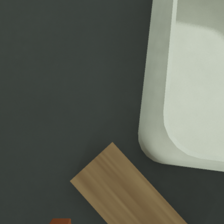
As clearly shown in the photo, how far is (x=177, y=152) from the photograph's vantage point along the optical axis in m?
0.14

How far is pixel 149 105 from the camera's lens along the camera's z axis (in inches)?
7.10

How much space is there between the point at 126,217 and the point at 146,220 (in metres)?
0.01

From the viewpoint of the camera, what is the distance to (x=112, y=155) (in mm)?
172

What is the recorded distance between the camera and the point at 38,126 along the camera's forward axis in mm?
204

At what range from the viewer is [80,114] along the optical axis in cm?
20.9

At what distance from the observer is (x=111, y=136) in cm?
20.7

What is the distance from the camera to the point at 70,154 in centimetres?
20.2

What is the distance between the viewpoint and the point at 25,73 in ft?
0.69

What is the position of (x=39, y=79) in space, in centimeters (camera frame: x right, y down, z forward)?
(-5.5, -2.5, 21.2)

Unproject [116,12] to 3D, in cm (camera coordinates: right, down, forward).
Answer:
(0.4, -8.4, 23.0)

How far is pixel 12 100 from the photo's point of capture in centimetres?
20.6

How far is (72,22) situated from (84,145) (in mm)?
101

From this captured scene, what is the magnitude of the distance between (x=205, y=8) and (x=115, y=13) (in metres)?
0.08

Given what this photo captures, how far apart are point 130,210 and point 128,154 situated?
0.156 ft

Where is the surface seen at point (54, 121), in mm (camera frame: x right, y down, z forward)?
(-42, 7, 206)
